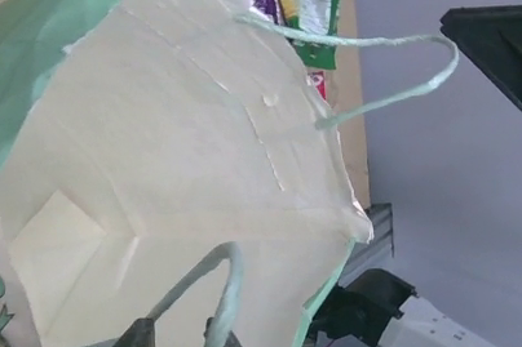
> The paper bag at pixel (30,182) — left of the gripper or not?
yes
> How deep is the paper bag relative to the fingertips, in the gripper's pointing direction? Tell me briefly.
23.1 cm forward.
